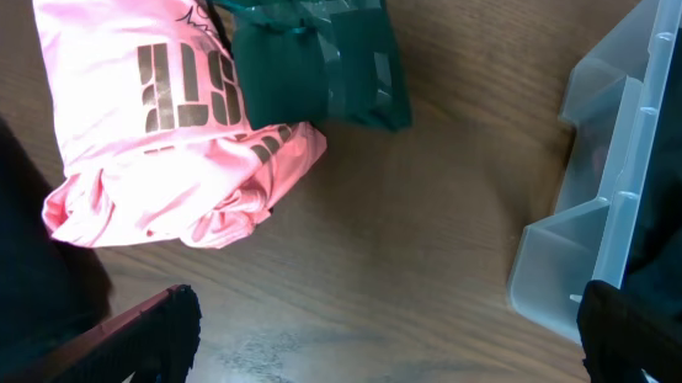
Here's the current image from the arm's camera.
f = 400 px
(1) Which is nearer the gripper, the container @ (612, 174) or the folded dark green garment @ (316, 40)?
Solution: the container
(2) How far ahead, along the approach direction, is the folded pink garment @ (155, 123) from the gripper fingers? Round it. Spell it out.
Solution: eighteen centimetres
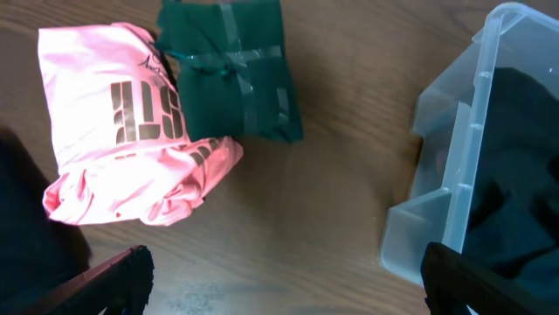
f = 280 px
(3) Which is nearer the gripper, the container @ (463, 176) or the folded dark green garment @ (231, 71)?
Solution: the container
(4) How far ahead, along the approach direction, is the pink shirt @ (121, 123) from the gripper fingers? Round it. Spell it out.
Solution: eighteen centimetres
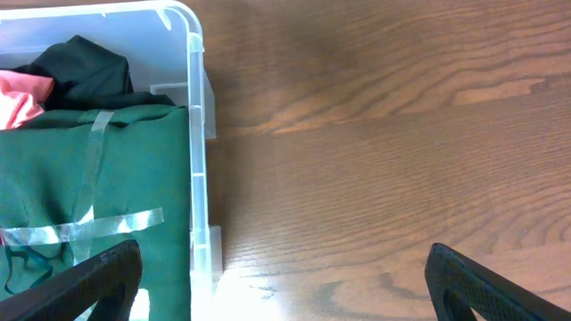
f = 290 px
(5) How far ahead, along the approach direction, is the container @ (197, 133) from the gripper fingers? Round it. Spell it out.
Solution: thirteen centimetres
